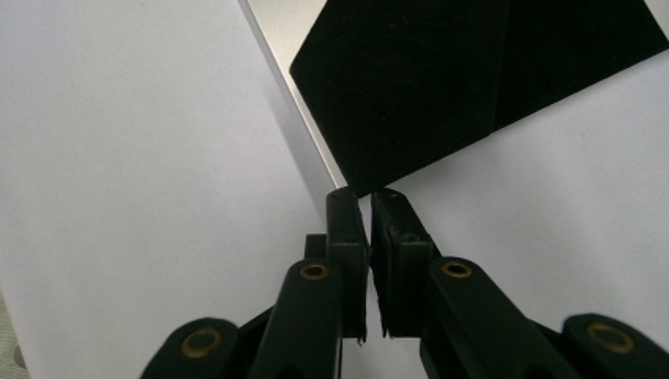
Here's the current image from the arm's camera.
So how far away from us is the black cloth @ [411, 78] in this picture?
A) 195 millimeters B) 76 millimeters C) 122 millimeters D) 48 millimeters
C
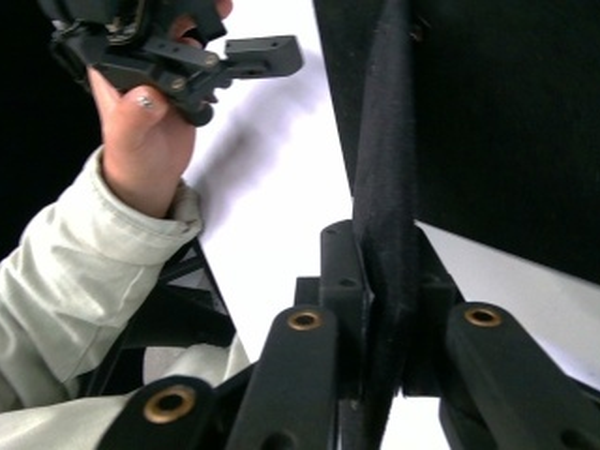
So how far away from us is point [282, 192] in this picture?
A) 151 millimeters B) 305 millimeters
B
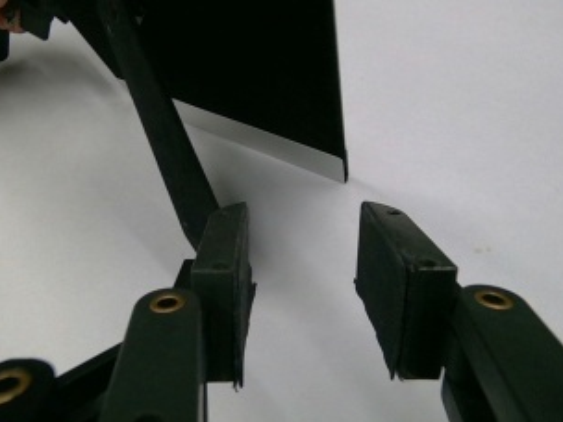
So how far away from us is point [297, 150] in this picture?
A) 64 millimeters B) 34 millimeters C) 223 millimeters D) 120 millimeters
C
